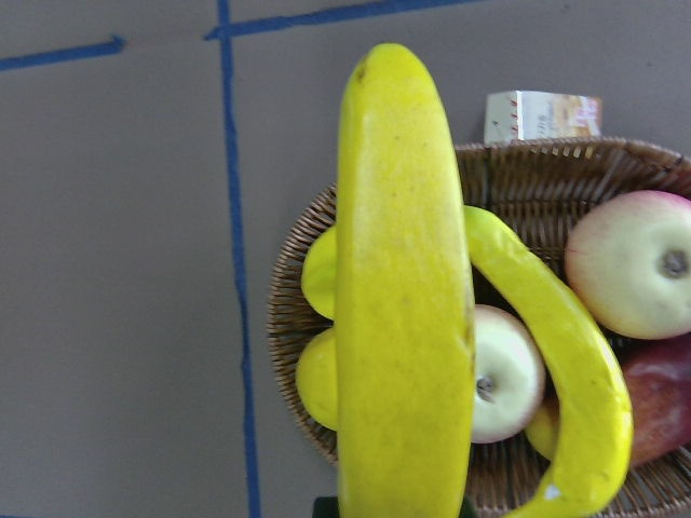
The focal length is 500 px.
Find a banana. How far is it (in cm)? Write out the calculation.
Location: (404, 290)
Opposite edges: (336, 280), (471, 280)
Apparent span = 471 - 336 = 135 px
Actual span ≈ 3.0 cm
Depth = focal length * actual span / apparent span = 500 * 3.0 / 135 = 11.1 cm
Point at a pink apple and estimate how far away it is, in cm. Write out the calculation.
Location: (627, 256)
Opposite edges: (627, 193), (627, 336)
Apparent span = 336 - 193 = 143 px
Actual span ≈ 7.8 cm
Depth = focal length * actual span / apparent span = 500 * 7.8 / 143 = 27.3 cm
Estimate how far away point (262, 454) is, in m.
0.390
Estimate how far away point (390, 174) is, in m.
0.110
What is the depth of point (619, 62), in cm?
32.7
